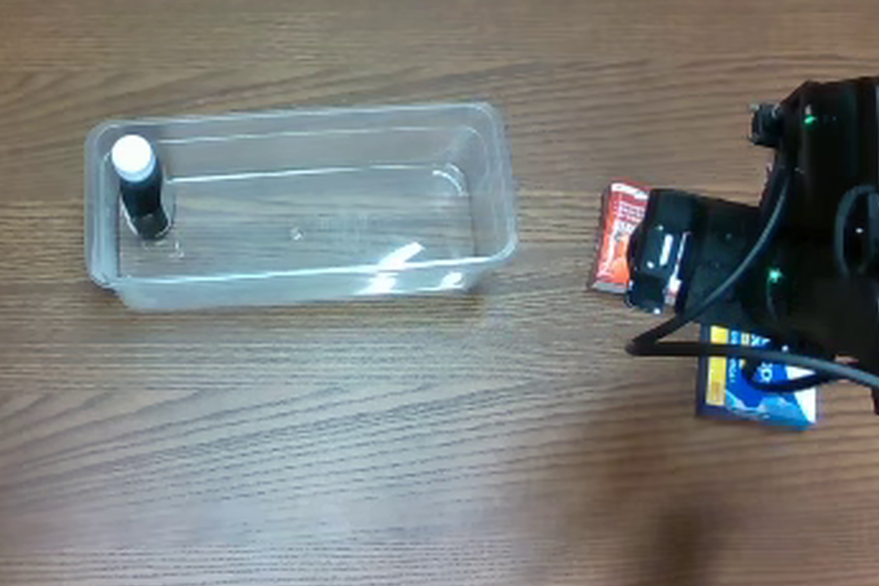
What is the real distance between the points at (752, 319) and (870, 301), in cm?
16.2
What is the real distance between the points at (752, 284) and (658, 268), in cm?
5.4
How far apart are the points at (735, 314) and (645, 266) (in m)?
0.051
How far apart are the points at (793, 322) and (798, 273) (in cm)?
2.6
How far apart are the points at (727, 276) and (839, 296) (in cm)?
14.3
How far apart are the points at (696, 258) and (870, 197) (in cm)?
12.9
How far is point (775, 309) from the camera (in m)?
0.567
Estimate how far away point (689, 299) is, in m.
0.609
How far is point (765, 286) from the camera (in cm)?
57.3
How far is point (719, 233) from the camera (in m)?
0.608
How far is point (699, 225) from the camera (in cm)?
60.7
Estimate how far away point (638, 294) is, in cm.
63.4
